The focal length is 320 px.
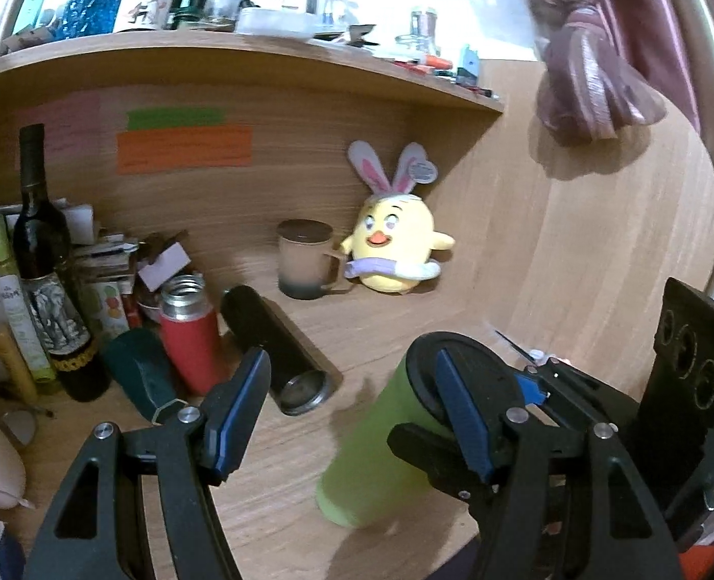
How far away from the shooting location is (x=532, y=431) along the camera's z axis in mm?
67

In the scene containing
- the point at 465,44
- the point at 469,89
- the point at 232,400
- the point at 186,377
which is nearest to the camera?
the point at 232,400

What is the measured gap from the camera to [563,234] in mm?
379

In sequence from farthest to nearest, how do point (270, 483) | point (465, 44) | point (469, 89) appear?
1. point (465, 44)
2. point (469, 89)
3. point (270, 483)

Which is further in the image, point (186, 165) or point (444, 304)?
point (444, 304)

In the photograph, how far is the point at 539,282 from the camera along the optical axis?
16.84 inches

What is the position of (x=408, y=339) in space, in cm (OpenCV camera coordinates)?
(7.7, 7.4, 46.1)

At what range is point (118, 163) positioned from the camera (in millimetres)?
315

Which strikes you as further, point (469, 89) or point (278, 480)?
point (469, 89)

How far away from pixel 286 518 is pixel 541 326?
17.29 inches

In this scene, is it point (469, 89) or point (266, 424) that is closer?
point (266, 424)

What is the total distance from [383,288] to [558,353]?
1.047 feet

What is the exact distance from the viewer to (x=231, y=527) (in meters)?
0.186

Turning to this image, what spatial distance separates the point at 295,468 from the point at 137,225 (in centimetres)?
39.1

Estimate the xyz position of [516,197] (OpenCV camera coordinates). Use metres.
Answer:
(0.250, -0.142, 0.429)

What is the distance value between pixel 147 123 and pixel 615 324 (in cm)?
71.5

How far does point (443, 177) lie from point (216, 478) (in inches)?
22.54

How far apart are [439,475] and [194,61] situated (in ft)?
1.166

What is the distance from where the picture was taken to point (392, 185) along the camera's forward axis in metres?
0.562

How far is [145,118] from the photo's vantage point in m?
0.310

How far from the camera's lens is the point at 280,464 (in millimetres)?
254

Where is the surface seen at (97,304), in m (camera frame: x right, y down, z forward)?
(-0.312, 0.022, 0.281)

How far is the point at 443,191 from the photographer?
0.545 metres
